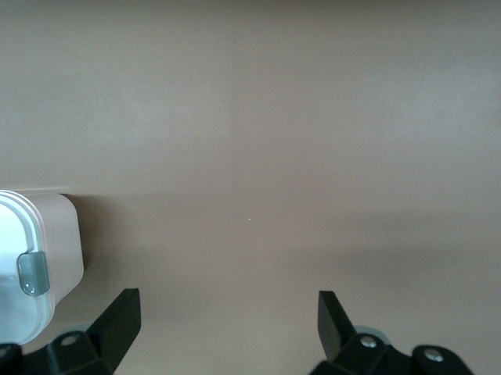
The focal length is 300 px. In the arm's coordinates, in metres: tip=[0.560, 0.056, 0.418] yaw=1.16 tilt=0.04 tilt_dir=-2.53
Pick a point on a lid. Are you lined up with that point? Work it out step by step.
Lid: pixel (27, 306)
Spot straight below the gripper: (253, 199)
Offset right in the image: about -0.335 m
Offset up in the image: about -0.139 m
Image right, in the arm's axes = (cos(yaw), sin(yaw)) = (cos(1.16), sin(1.16)) = (0.399, 0.917)
Image up, in the arm's axes = (-sin(yaw), cos(yaw)) = (-0.917, 0.399)
Move = offset right * image right + offset up * image up = -0.335 * (0.399, 0.917) + (-0.139) * (-0.917, 0.399) = (-0.006, -0.363) m
New position = tip + move = (0.560, 0.056) + (-0.006, -0.363) = (0.554, -0.307) m
Length of the move = sqrt((-0.006)^2 + (-0.363)^2) = 0.363 m
Lined up (within 0.02 m)? 0.363 >= 0.02, so no
